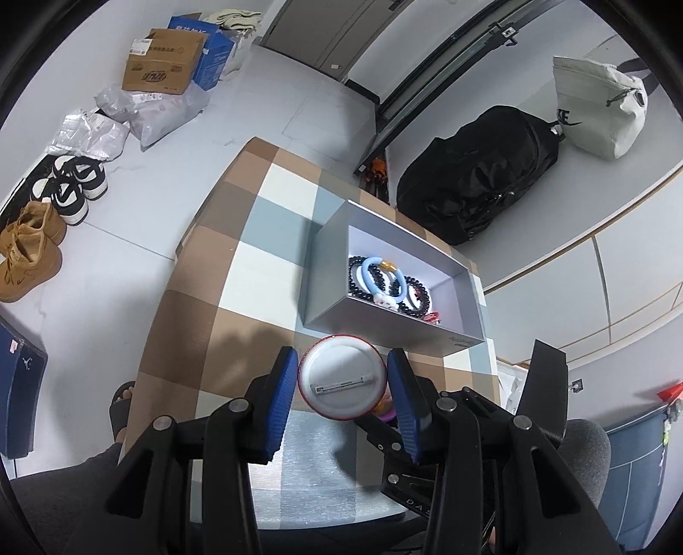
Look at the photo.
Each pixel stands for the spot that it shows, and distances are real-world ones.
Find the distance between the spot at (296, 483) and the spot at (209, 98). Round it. 123 cm.
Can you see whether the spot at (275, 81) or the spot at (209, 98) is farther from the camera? The spot at (275, 81).
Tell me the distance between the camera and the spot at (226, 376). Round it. 16 cm.
